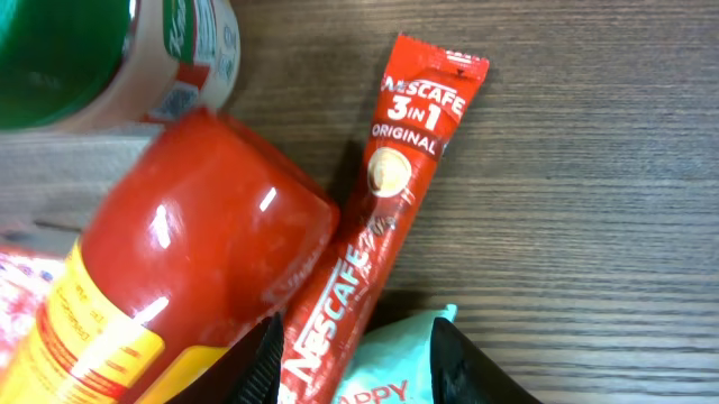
Query: Moving the shiny teal package at x=388, y=376 toward the green-lidded jar at x=63, y=35: up or down, as seen in the picture?
Result: up
Query: If the green-lidded jar at x=63, y=35 stays put, does the shiny teal package at x=388, y=376 need a nudge closer to the camera or farther from the camera to meet it?
Result: closer
Query: With respect to the packet at x=433, y=79, does the shiny teal package at x=388, y=376 appear down or up in the frame?
Result: down
Query: which way should the green-lidded jar at x=63, y=35 move sideways to be horizontally centered in the image? one word please.
Result: right
